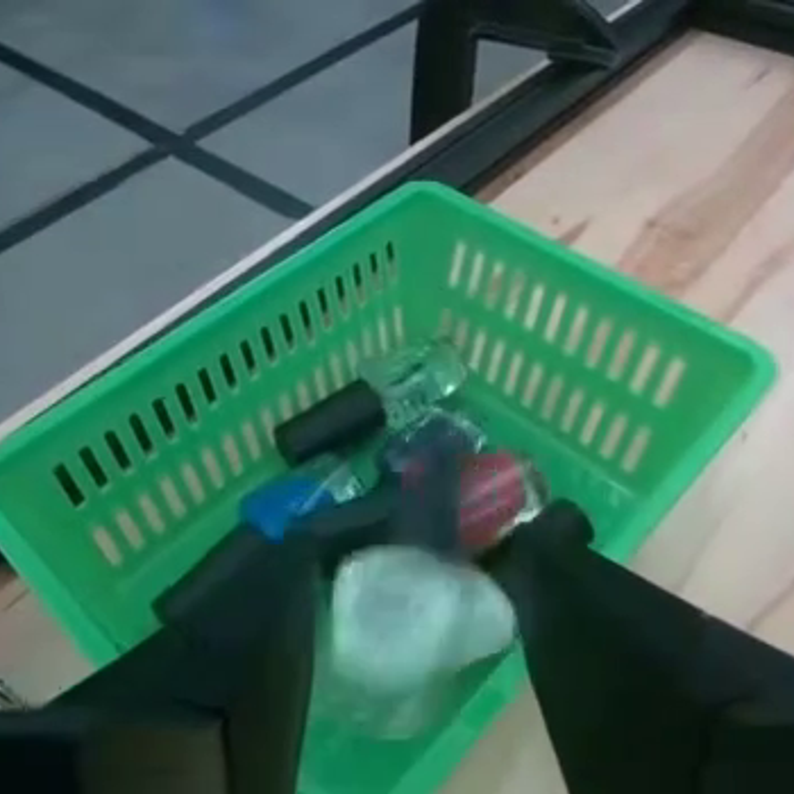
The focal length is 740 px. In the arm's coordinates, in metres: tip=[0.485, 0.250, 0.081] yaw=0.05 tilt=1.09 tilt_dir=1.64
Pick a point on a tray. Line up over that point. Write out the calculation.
Tray: at (536, 361)
Where the gripper would land: (415, 730)
Error right in the image ≈ 0.041 m
Error up in the image ≈ 0.099 m
Image right, in the arm's axes = (cos(yaw), sin(yaw)) = (cos(0.05), sin(0.05)) = (0.999, 0.050)
Image up, in the arm's axes = (-sin(yaw), cos(yaw)) = (-0.050, 0.999)
Move = error right * image right + error up * image up = 0.041 * (0.999, 0.050) + 0.099 * (-0.050, 0.999) = (0.036, 0.101) m
Goal = tip + move = (0.485, 0.250) + (0.036, 0.101) = (0.521, 0.351) m
Length of the move = sqrt(0.036^2 + 0.101^2) = 0.107 m
Lined up to begin with (within 0.02 m)? 0.107 >= 0.02, so no
